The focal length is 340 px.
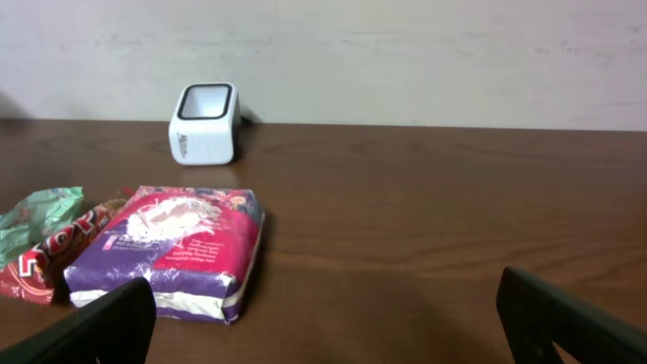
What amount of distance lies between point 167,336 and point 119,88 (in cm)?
52.4

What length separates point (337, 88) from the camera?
0.581m

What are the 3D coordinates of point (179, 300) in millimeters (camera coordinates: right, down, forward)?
(-108, 88, 252)

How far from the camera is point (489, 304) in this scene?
0.285m

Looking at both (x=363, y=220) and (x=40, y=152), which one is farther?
(x=40, y=152)

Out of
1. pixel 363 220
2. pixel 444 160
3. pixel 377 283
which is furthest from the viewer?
pixel 444 160

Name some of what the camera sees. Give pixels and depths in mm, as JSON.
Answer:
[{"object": "purple-pink pack", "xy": [169, 250], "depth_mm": 262}, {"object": "white barcode scanner", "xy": [204, 122], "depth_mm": 466}]

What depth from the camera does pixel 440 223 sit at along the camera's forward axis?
37.5cm

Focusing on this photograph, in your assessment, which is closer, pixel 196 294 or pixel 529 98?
pixel 196 294

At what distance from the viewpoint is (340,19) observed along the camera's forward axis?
1.719 feet

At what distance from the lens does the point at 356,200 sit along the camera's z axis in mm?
413

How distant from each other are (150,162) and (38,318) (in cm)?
26.5

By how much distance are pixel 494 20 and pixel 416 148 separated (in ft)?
0.725

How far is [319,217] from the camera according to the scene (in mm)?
388

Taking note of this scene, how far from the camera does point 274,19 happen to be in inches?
20.96

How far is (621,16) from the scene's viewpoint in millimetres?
490

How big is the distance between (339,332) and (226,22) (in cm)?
49.3

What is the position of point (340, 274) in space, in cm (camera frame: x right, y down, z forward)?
(1.5, 8.5, 31.6)
